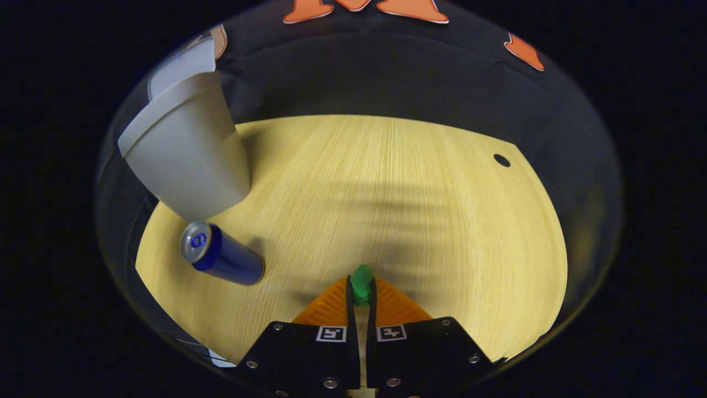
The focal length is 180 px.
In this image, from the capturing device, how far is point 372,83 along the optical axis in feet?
1.012

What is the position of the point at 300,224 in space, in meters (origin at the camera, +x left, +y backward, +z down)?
(0.070, -0.226, 0.032)

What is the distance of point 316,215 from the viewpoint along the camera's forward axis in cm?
23.3

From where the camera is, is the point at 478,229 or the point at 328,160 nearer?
the point at 478,229

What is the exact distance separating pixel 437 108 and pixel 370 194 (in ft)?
1.033

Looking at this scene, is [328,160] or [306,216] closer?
[306,216]

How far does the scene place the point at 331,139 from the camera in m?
0.344

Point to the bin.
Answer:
(185, 152)

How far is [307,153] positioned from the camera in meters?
0.319

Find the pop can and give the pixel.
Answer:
(223,260)

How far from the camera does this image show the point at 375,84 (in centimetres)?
31.2

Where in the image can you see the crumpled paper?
(362, 286)

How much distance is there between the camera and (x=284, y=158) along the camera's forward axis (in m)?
0.314

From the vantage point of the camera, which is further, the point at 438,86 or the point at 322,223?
the point at 438,86

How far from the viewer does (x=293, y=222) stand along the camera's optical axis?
0.228 m

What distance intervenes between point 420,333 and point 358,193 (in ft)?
0.709

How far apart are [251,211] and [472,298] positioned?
33.4cm

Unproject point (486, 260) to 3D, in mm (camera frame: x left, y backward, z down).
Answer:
(-172, -174, 84)

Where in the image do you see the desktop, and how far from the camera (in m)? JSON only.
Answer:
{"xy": [397, 188], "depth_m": 0.255}

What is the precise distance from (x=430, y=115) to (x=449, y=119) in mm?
53

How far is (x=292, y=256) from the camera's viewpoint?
0.198 meters
